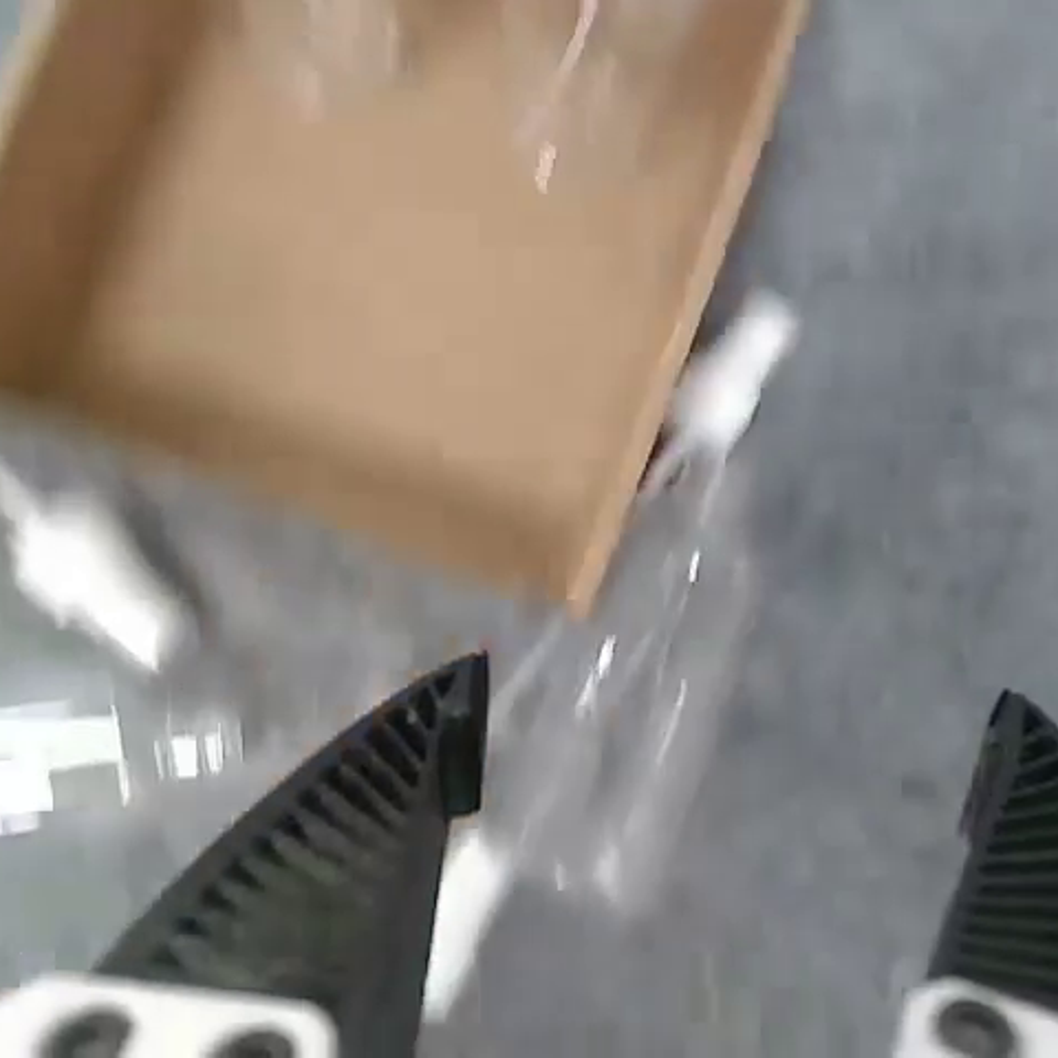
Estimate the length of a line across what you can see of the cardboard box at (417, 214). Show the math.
Physical span: about 15.7 cm
Endpoints: (2, 75), (702, 310)
Span in pixels = sqrt((702 - 2)^2 + (310 - 75)^2) = 738 px
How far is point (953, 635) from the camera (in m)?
0.272
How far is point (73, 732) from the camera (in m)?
0.246
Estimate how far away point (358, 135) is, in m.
0.272
